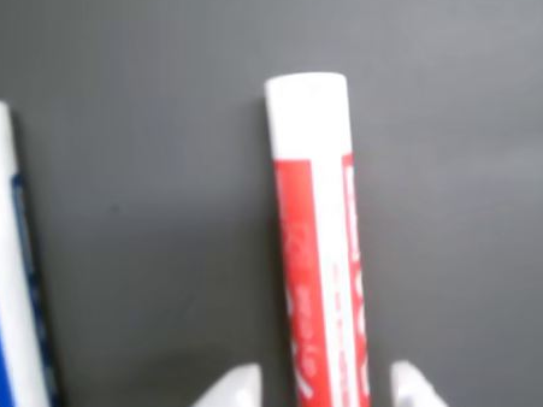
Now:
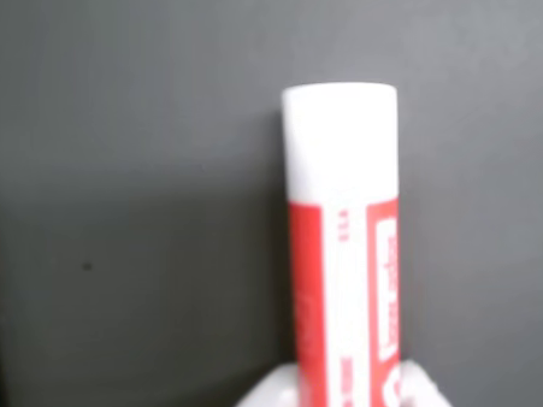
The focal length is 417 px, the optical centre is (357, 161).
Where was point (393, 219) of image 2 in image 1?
[352, 168]
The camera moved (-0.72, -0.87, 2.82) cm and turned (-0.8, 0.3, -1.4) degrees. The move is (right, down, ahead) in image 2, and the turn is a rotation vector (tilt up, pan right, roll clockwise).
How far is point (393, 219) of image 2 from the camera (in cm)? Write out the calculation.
Same point in image 1: (352, 168)
Lens distortion: small
Without the rotation = (352, 168) rotated by (0.8, -0.3, 1.4) degrees = (350, 162)
Disparity in y = 162 − 219 = -57 px
Pixels from centre = 162 − 161 = 1 px
Depth = (focal length × move down − pixels from centre × move ahead) ÷ disparity = (417 × (-0.87) − 1 × 2.82) ÷ (-57) = (-362.79 − 2.82) ÷ (-57) = -365.61 ÷ (-57) = 6.4 cm
